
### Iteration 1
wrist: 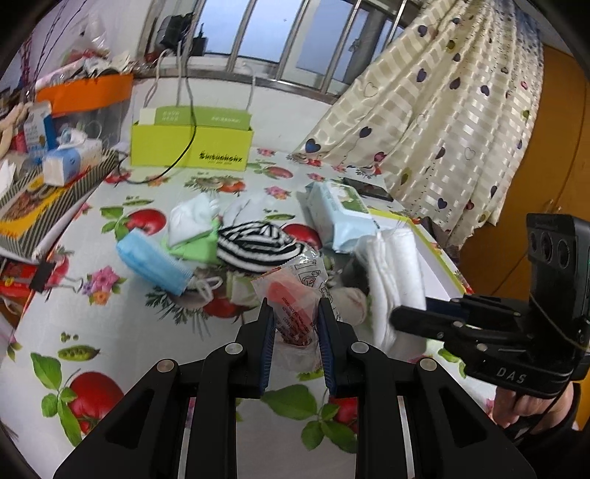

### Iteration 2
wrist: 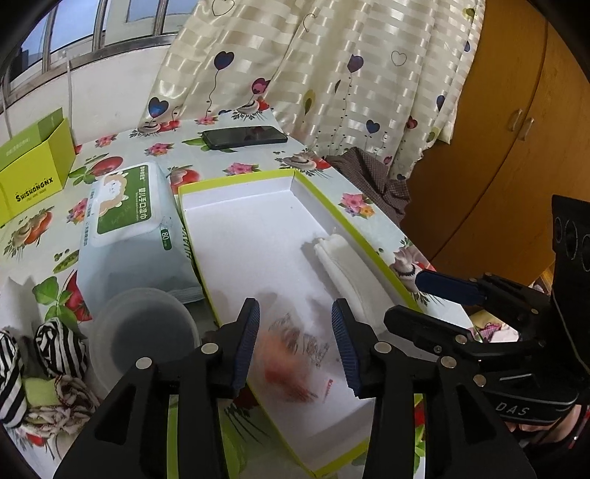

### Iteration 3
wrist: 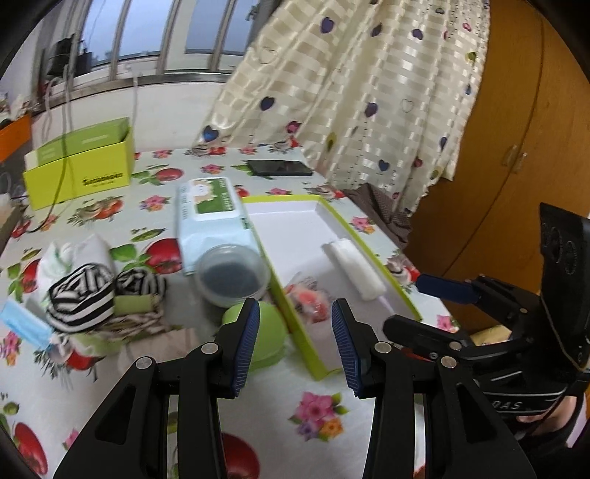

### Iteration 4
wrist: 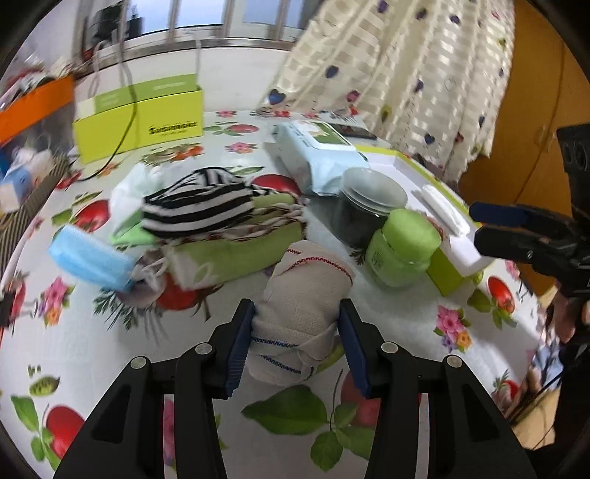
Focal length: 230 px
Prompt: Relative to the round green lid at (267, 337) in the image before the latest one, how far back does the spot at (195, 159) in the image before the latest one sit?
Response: 343 millimeters farther.

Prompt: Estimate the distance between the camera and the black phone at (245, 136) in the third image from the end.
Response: Somewhere near 393 millimeters.

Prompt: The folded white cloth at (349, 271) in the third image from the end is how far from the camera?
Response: Looks like 200 millimeters.

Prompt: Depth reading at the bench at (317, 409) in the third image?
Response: Looks like 176 millimeters.

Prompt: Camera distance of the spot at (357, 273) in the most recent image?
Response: About 204 millimeters.

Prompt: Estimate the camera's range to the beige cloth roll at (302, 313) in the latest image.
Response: Looks like 102 millimeters.

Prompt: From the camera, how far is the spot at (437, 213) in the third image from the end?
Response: Looks like 808 millimeters.

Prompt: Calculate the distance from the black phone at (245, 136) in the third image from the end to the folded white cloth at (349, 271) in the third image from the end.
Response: 336 millimeters or so.

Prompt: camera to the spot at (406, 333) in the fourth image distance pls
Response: That's 166 millimeters.

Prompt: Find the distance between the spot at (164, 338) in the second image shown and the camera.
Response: It's about 106 millimeters away.

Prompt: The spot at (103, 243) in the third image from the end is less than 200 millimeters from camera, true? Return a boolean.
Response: true

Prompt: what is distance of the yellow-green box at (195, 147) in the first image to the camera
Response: It's roughly 413 millimeters from the lens.

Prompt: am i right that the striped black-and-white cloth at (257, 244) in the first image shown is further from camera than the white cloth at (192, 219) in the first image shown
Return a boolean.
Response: false

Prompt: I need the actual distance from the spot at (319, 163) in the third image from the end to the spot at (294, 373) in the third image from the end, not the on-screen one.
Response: About 338 millimeters.

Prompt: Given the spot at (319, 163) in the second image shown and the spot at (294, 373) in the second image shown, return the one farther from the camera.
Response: My answer is the spot at (319, 163) in the second image shown.

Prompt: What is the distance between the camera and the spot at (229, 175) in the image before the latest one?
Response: It's roughly 475 millimeters from the lens.

